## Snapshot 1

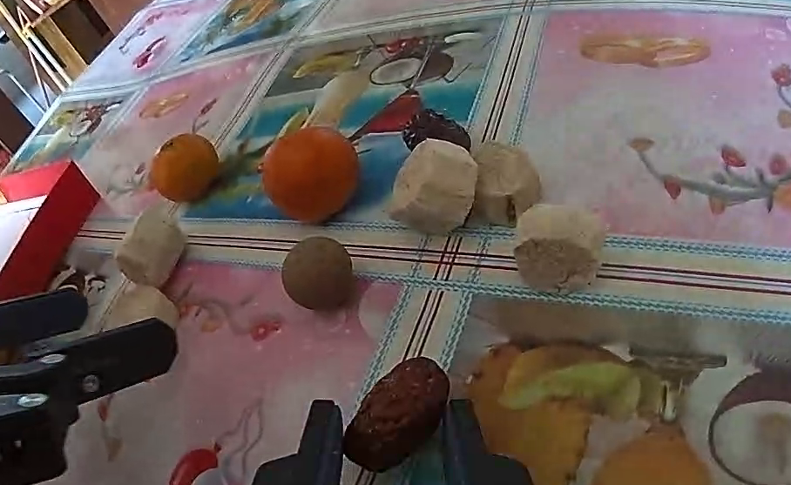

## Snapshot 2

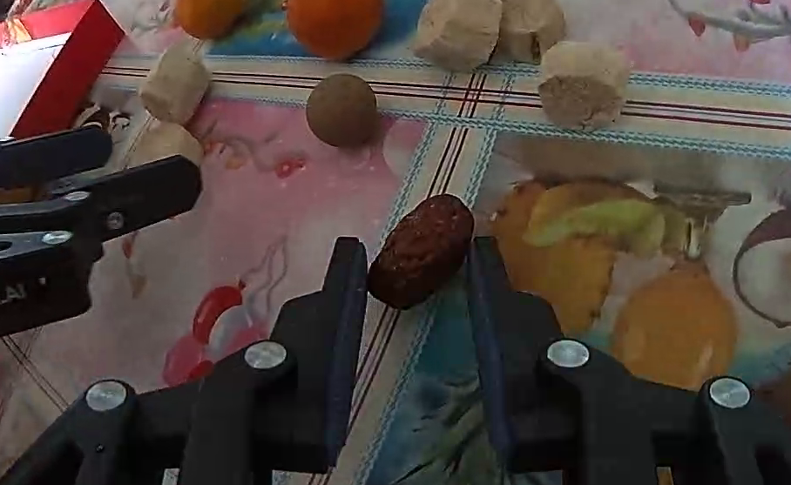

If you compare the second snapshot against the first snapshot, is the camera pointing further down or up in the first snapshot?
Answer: Up
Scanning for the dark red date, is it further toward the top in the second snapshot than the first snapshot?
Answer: Yes
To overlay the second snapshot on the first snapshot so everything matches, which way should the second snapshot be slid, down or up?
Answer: Down
